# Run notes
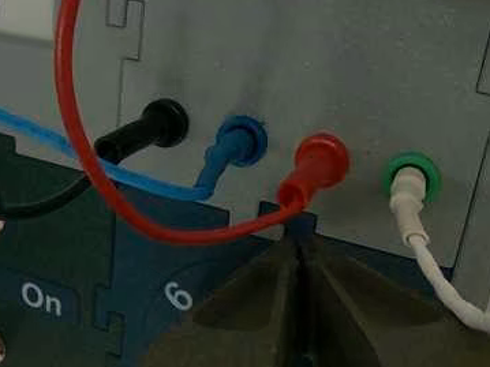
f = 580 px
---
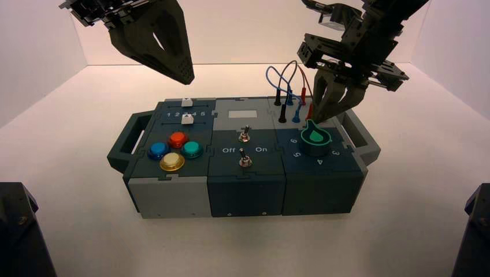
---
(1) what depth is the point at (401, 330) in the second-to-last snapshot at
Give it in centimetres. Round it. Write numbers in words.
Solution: nine centimetres
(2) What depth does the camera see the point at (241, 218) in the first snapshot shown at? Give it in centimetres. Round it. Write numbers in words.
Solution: seventeen centimetres
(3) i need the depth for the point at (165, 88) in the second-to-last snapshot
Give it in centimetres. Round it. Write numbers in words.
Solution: sixteen centimetres
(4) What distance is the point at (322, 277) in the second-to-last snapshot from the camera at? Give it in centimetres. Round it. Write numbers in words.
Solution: eleven centimetres
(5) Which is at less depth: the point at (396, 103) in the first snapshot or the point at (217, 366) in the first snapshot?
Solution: the point at (217, 366) in the first snapshot
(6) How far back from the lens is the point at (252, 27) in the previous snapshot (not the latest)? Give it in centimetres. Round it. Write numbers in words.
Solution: fifteen centimetres
